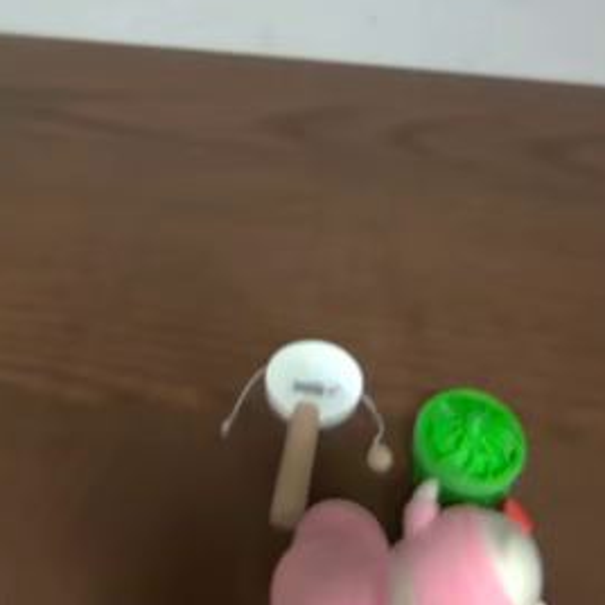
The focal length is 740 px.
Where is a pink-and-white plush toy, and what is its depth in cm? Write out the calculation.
Location: (463, 565)
Edges: (292, 546), (533, 546)
Size in pixels = 533 - 292 = 241 px
Real size ≈ 9.5 cm
Distance = focal length * real size / size in pixels = 740 * 9.5 / 241 = 29.2 cm
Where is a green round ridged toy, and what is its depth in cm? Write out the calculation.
Location: (468, 427)
Edges: (413, 441), (525, 452)
Size in pixels = sqrt((525 - 413)^2 + (452 - 441)^2) = 113 px
Real size ≈ 5.2 cm
Distance = focal length * real size / size in pixels = 740 * 5.2 / 113 = 34.1 cm
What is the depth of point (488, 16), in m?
0.587
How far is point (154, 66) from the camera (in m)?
0.607
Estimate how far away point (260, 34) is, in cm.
61.6
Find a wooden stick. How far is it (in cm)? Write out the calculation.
Location: (301, 434)
Edges: (283, 529), (309, 406)
Size in pixels = sqrt((309 - 283)^2 + (529 - 406)^2) = 126 px
Real size ≈ 5.9 cm
Distance = focal length * real size / size in pixels = 740 * 5.9 / 126 = 34.7 cm
